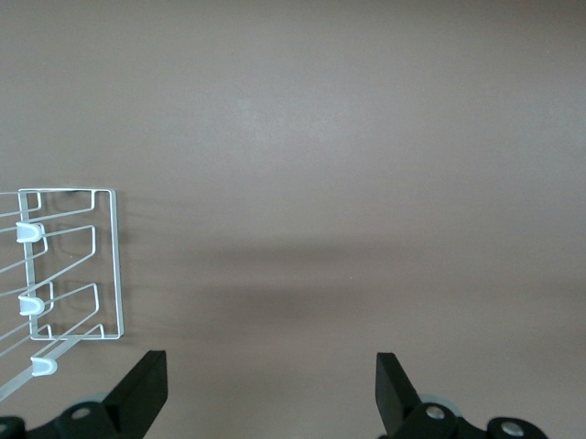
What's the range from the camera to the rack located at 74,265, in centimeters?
Roughly 49.8 cm.

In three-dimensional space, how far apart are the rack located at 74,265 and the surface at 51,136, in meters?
Straight line: 0.187 m.

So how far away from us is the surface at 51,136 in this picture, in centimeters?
Around 50.0 cm.

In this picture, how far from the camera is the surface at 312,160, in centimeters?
It's 51.4 cm away.

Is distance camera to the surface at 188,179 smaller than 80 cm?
yes

